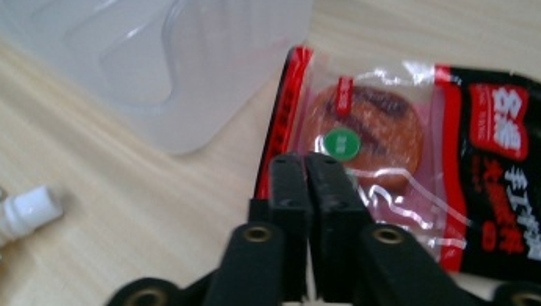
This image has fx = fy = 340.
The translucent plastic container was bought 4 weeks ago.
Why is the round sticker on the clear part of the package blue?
The round sticker is actually green, not blue.
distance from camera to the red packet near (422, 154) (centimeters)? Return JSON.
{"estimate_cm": 16.4}
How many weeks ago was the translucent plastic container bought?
It was bought 4 weeks ago.
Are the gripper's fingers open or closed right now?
The gripper looks closed, with its two fingers together.
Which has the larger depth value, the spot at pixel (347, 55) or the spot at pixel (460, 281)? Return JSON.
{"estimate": "spot at pixel (347, 55)"}
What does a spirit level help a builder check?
It shows whether a surface is perfectly horizontal or vertical.
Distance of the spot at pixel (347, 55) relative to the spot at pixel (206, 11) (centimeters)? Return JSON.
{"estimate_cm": 12.0}
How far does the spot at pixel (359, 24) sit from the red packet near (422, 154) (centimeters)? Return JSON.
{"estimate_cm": 11.7}
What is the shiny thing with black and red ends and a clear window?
It's a sealed plastic package with a round brown food item inside.
